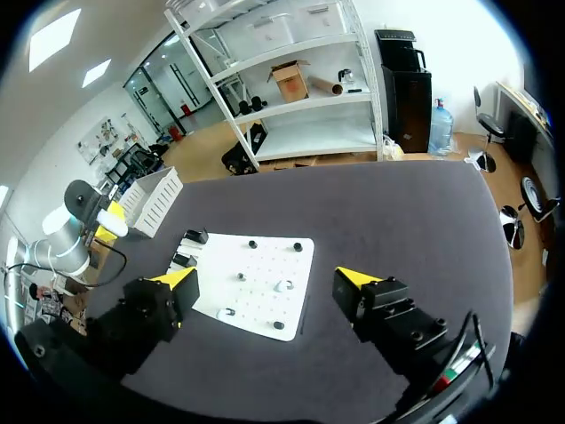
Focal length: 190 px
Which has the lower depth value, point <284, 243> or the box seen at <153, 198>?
point <284, 243>
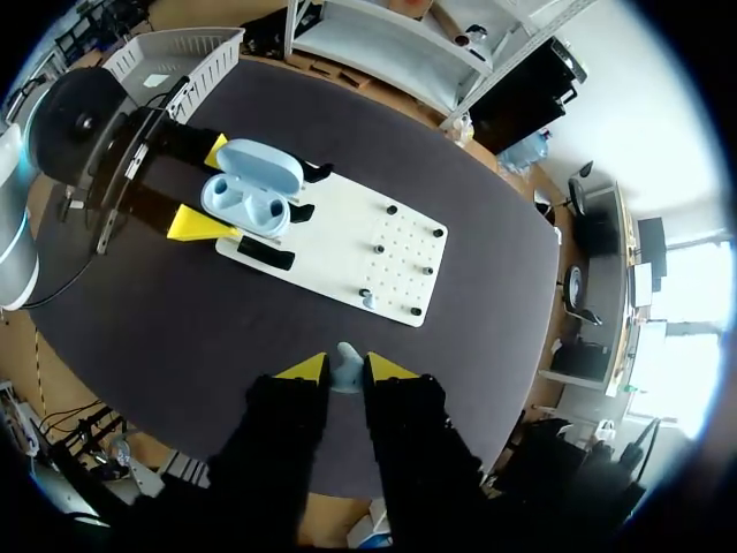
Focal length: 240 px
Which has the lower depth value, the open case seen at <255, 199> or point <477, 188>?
the open case seen at <255, 199>
